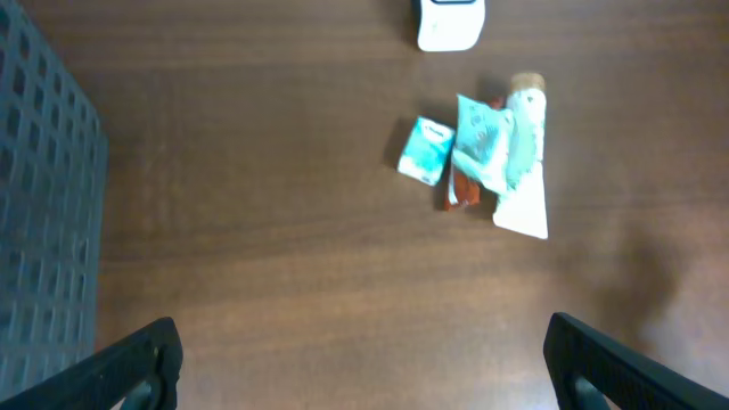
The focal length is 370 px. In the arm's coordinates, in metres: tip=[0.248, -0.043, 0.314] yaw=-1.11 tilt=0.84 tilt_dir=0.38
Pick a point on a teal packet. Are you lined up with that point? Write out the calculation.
Teal packet: pixel (480, 158)
Where the gripper would land if lowered vertically: (336, 348)
Gap right in the picture ≈ 0.157 m
Gap up in the picture ≈ 0.206 m
Picture right, in the arm's axes = (cos(yaw), sin(yaw)) = (cos(-1.11), sin(-1.11)) = (0.445, -0.896)
Picture up, in the arm's axes = (-sin(yaw), cos(yaw)) = (0.896, 0.445)
Move = gap right × picture right + gap up × picture up = 0.157 × (0.445, -0.896) + 0.206 × (0.896, 0.445) = (0.254, -0.049) m
Target = tip + move = (0.248, -0.043) + (0.254, -0.049) = (0.502, -0.092) m
Length of the move = √(0.254² + (-0.049)²) = 0.259 m
Lined up (within 0.02 m)? 0.259 ≥ 0.02, so no
